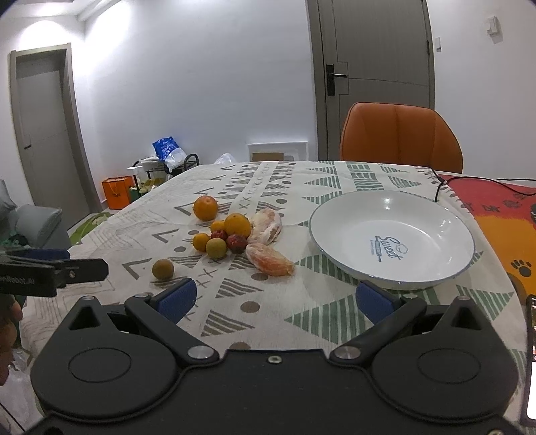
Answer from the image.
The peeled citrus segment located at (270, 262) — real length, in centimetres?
6.3 cm or so.
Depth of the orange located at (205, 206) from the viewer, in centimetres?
Approximately 39.1 cm.
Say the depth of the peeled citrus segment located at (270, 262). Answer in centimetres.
Roughly 27.0 cm.
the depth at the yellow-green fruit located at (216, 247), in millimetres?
Around 303 mm.
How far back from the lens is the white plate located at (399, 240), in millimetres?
I'd estimate 299 mm.
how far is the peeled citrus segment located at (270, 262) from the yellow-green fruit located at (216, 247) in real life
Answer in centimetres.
I get 7.6 cm.
